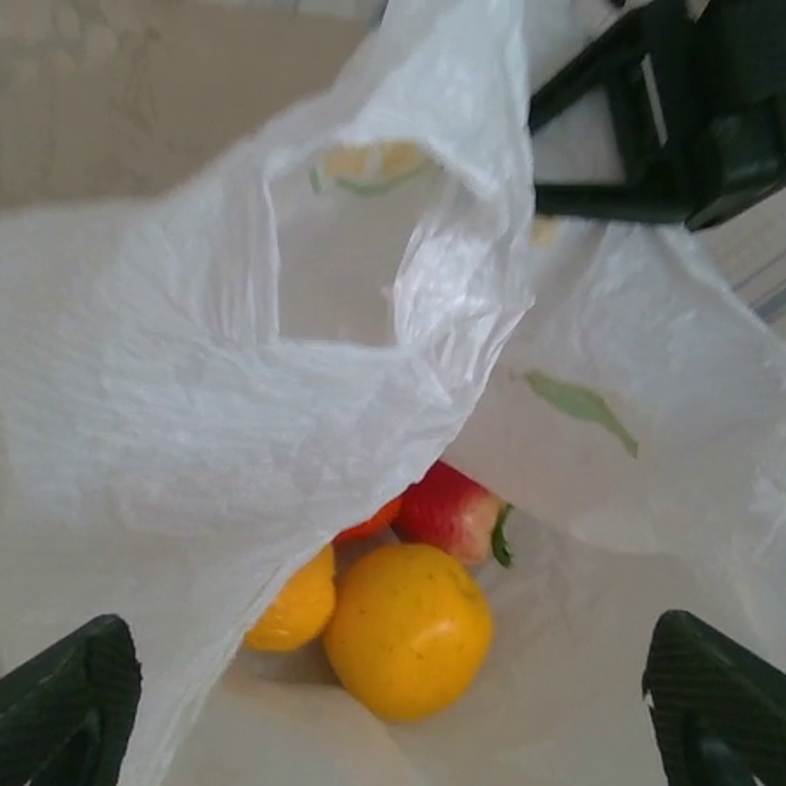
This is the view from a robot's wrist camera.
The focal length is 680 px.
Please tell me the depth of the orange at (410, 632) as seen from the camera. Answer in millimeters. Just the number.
288

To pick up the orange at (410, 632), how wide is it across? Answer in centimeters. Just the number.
7.5

